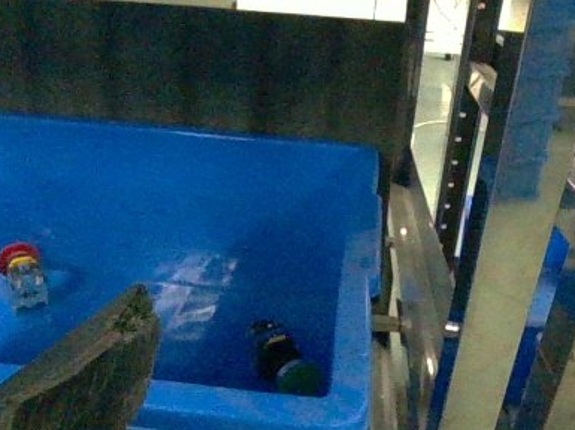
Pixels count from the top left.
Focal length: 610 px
I'm trying to aim at the big blue tub seen at (133, 402) — tell me the sideways and up/down shift. Give it in m.
left 0.042, down 0.005
Say the depth of the big blue tub seen at (133, 402). Give it in m. Digits only.
0.091
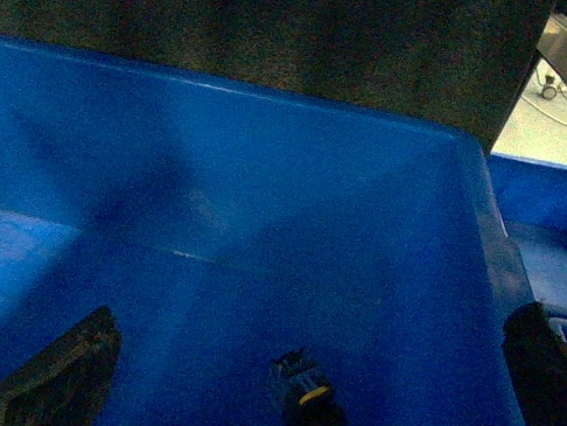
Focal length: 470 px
I'm trying to aim at the green button seen at (319, 418) — tell me the sideways and up/down shift. Give it in m.
right 0.019, down 0.176
Say the depth of the green button seen at (319, 418). Give it in m. Digits only.
0.284
